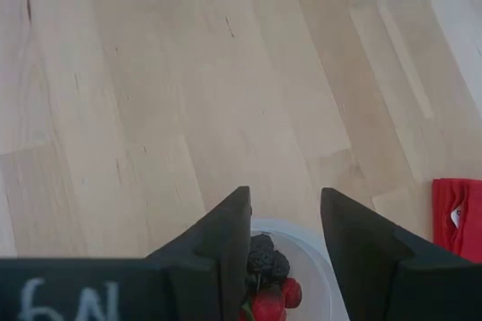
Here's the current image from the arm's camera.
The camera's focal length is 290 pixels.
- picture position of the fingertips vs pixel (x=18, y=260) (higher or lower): higher
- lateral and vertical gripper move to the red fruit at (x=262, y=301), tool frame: 0.009 m to the left, then 0.099 m down
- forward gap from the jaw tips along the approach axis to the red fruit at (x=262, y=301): 0.048 m
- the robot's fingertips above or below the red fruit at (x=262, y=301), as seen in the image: above
